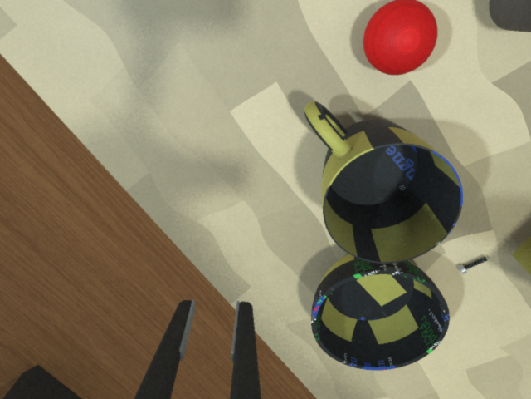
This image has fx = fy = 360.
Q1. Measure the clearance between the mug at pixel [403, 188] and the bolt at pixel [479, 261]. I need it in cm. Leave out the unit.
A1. 8

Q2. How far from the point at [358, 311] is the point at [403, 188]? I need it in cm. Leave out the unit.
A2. 12

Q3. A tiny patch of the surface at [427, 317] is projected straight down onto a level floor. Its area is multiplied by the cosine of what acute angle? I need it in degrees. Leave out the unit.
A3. 76

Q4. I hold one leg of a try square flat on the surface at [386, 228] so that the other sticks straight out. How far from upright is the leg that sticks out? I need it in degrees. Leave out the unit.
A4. 86

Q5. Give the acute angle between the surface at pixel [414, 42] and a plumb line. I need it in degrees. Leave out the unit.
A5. 79

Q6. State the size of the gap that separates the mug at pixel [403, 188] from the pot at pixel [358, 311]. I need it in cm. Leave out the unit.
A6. 3

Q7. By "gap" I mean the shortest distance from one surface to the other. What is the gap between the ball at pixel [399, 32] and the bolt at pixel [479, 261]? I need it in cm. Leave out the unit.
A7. 17

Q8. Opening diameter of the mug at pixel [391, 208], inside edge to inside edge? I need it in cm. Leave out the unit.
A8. 7

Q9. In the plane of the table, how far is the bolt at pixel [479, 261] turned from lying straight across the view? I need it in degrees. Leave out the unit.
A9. 36

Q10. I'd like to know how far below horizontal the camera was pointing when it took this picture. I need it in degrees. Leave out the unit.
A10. 63

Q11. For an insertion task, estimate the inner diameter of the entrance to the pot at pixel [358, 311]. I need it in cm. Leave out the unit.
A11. 9

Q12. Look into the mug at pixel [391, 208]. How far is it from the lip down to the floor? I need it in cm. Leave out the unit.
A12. 6

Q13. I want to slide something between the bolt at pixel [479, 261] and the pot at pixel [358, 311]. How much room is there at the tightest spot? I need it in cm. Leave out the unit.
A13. 3

